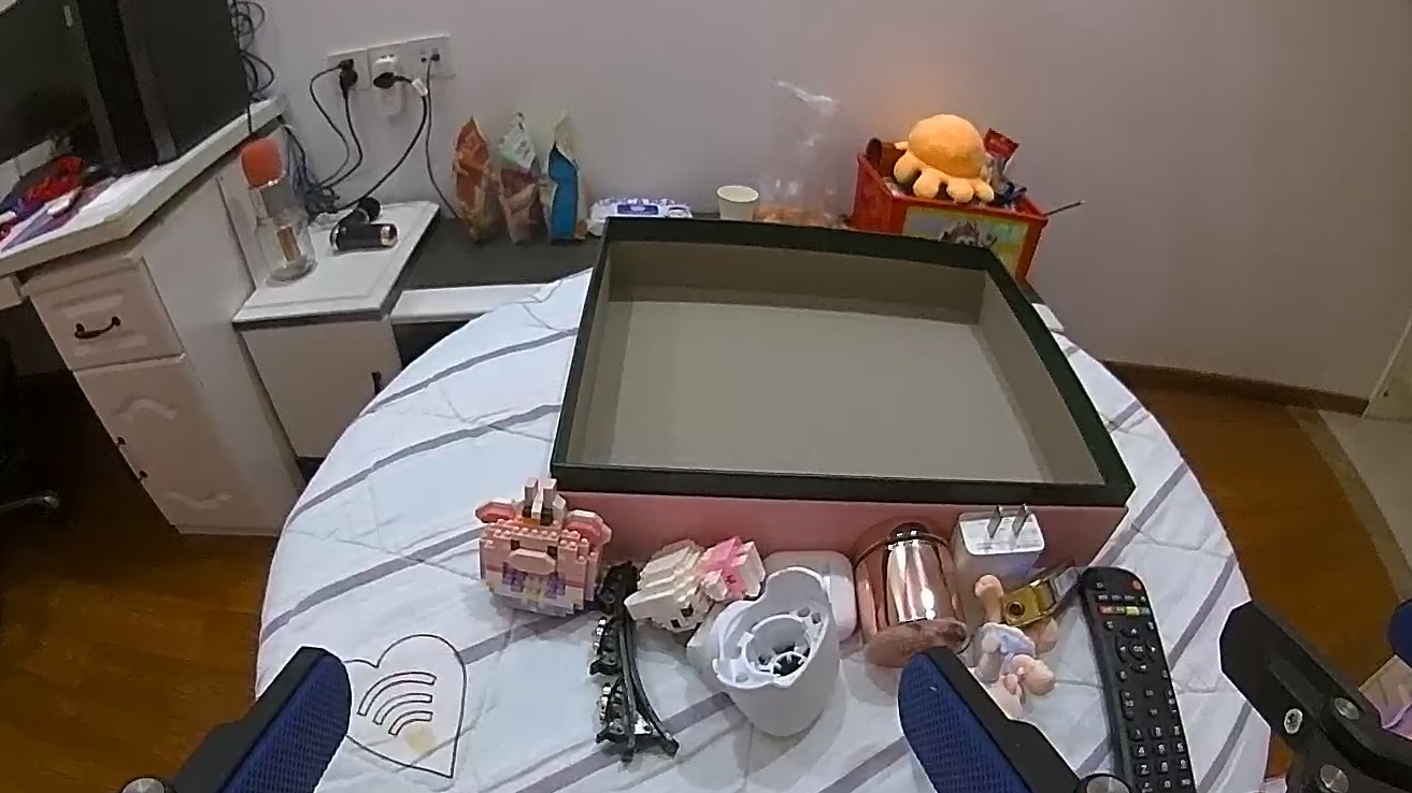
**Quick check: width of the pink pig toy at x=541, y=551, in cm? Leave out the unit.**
5.1

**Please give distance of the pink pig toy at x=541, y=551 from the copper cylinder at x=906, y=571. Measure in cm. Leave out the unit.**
15.3

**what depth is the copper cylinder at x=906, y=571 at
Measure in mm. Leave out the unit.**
258

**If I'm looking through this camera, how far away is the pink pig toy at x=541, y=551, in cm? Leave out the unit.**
26.9

